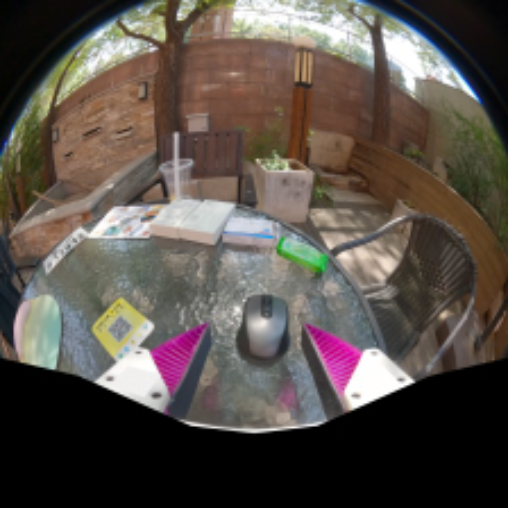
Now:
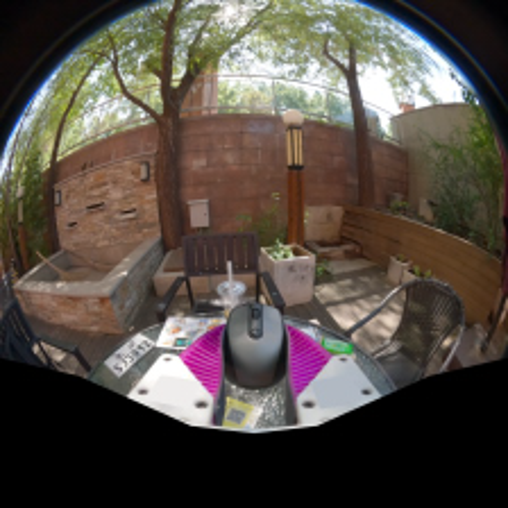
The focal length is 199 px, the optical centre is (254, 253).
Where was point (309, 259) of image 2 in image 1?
[306, 175]
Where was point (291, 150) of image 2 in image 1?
[299, 69]
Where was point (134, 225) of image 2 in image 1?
[130, 143]
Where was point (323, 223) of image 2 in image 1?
[330, 150]
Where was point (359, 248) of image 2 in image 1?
[366, 182]
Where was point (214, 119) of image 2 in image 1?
[221, 41]
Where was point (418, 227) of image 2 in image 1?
[430, 178]
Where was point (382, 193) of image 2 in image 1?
[397, 139]
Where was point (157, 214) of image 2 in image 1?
[153, 129]
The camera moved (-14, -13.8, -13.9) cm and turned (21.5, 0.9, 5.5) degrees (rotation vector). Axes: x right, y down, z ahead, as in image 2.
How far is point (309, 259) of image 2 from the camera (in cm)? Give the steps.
Match in image 1: (306, 175)
Lens distortion: too large to triangulate
Estimated depth ≈ 181.6 cm
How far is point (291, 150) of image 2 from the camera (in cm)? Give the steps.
Match in image 1: (299, 69)
Lens distortion: too large to triangulate
Estimated depth ≈ 201.2 cm
